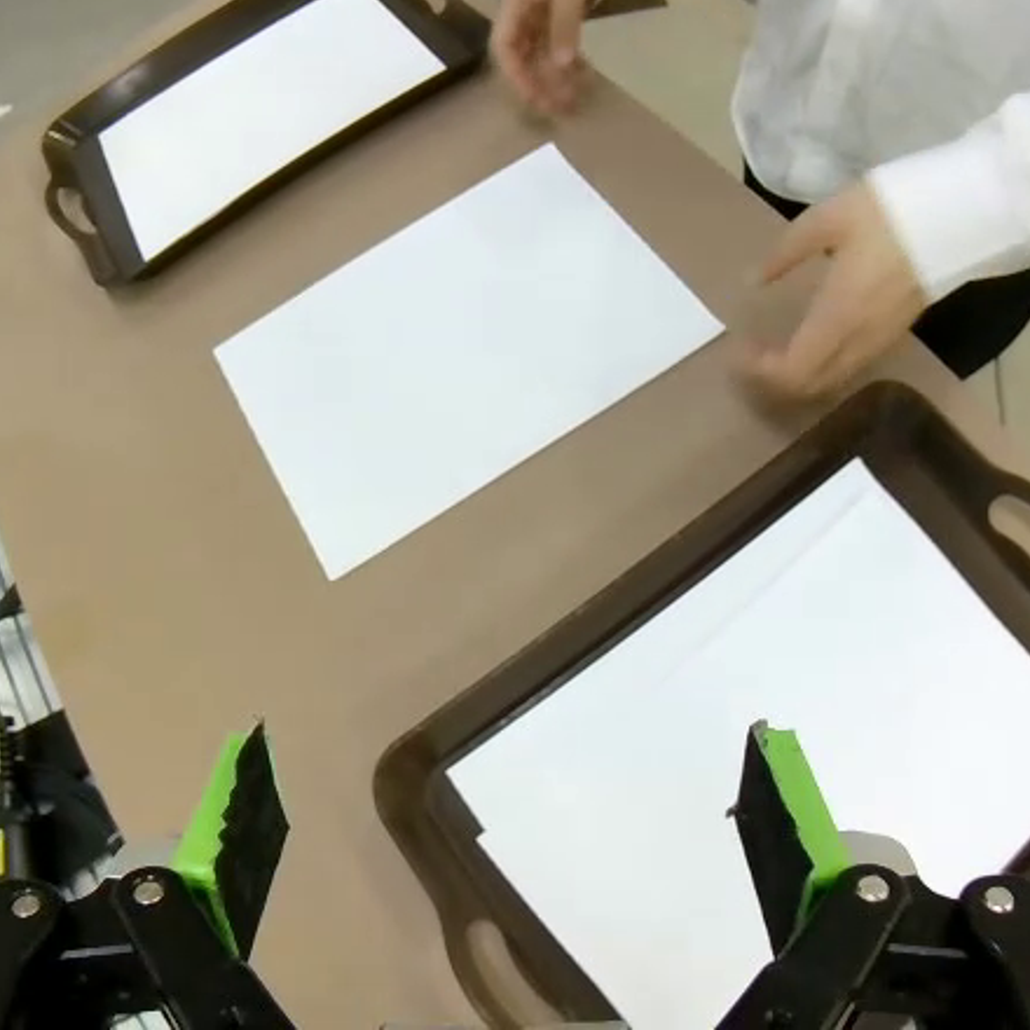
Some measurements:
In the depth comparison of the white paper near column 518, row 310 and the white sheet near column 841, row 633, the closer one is the white sheet.
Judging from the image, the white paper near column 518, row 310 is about 290 mm long.
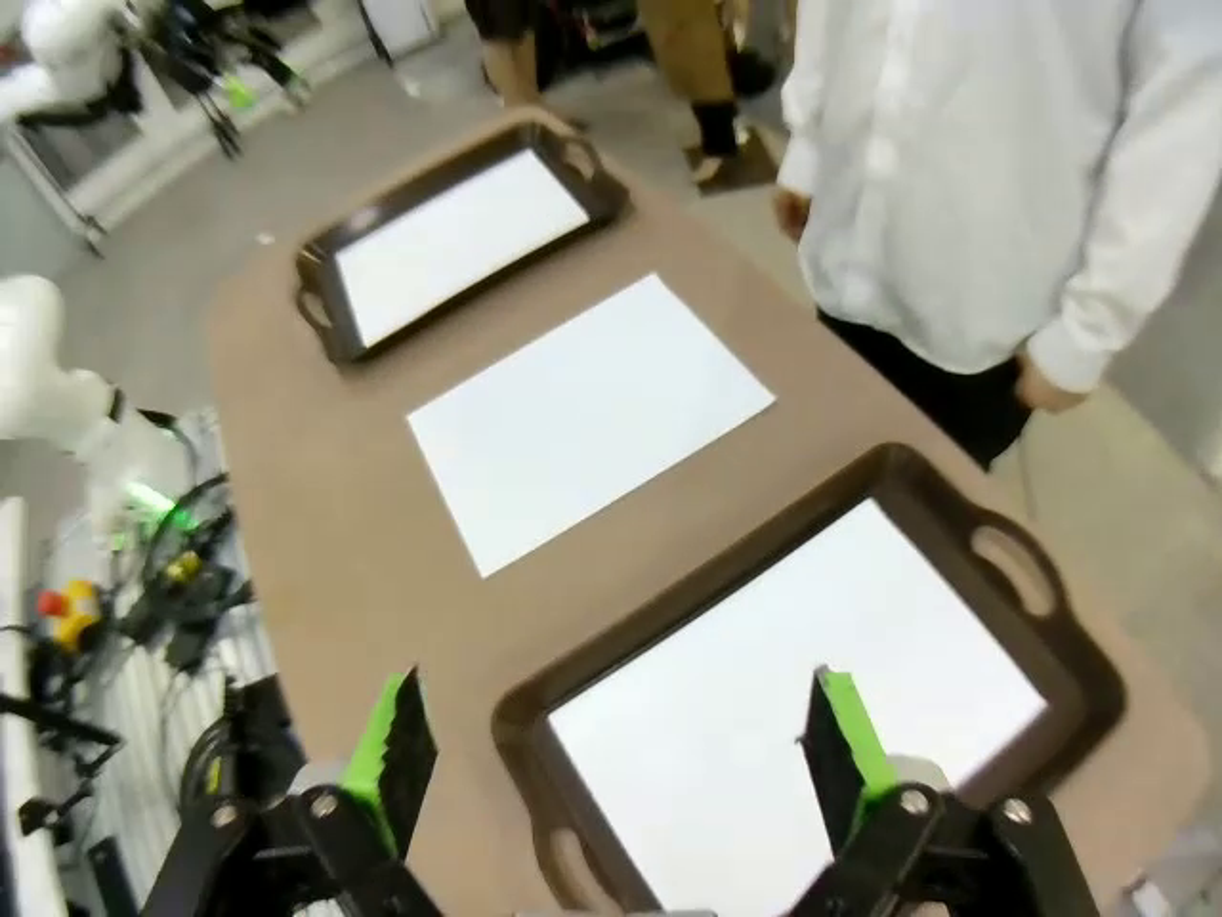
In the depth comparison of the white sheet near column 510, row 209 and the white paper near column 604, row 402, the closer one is the white paper.
